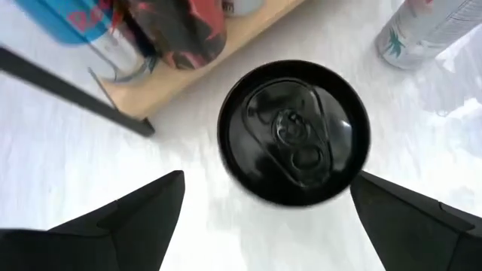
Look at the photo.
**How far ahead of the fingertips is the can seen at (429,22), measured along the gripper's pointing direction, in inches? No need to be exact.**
5 in.

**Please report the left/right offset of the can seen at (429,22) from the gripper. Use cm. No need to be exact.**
14 cm right.

